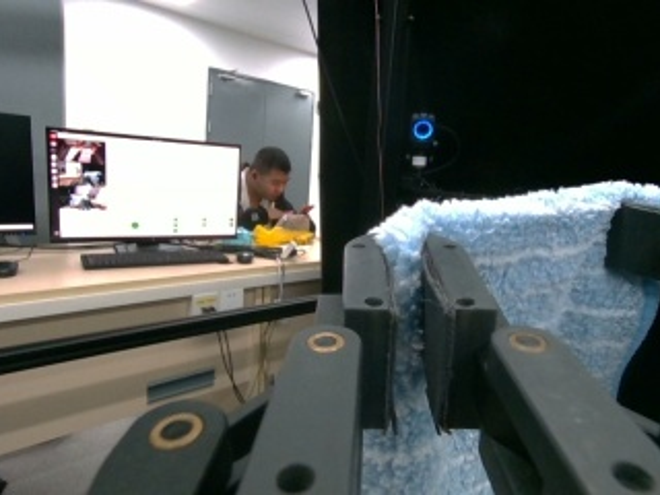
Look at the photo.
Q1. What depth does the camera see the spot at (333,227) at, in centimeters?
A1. Its depth is about 136.1 cm.

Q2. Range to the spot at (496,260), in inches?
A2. The camera is 5.4 in from the spot at (496,260).

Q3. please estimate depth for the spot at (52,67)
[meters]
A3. Somewhere near 1.574 m.

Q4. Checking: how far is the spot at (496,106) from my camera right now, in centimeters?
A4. I'd estimate 119.5 cm.

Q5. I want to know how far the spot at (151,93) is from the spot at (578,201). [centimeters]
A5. Around 352.7 cm.

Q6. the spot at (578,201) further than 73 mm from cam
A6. yes

